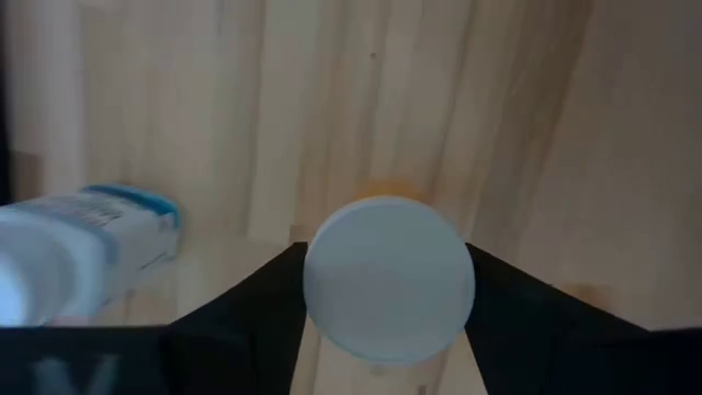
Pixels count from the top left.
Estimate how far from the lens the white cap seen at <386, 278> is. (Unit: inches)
approximately 3.4 in

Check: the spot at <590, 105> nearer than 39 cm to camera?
yes

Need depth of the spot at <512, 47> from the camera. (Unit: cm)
approximately 16.1 cm

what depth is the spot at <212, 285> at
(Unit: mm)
approximately 199 mm

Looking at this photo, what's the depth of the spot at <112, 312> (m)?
approximately 0.207 m

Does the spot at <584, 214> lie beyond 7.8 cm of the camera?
yes

